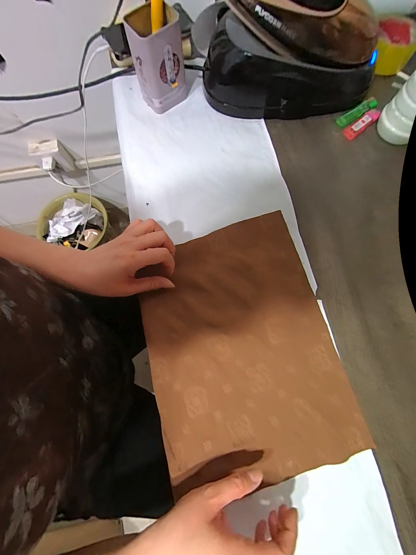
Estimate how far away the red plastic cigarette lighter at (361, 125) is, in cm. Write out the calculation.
Edge pixels: (344, 137), (378, 110)
Actual size ≈ 7.7 cm
Apparent size = √((378 − 344)² + (137 − 110)²) = 43 px
Focal length ≈ 230 px
Depth = focal length × actual size / apparent size = 230 × 7.7 / 43 = 41.2 cm
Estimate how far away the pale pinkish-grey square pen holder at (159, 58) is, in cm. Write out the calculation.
Edge pixels: (146, 4), (167, 111)
Actual size ≈ 17.4 cm
Apparent size = √((167 − 146)² + (111 − 4)²) = 109 px
Depth = focal length × actual size / apparent size = 230 × 17.4 / 109 = 36.7 cm
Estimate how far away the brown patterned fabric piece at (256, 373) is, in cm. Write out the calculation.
Edge pixels: (199, 238), (278, 483)
Actual size ≈ 36.3 cm
Apparent size = √((278 − 199)² + (483 − 238)²) = 257 px
Depth = focal length × actual size / apparent size = 230 × 36.3 / 257 = 32.5 cm
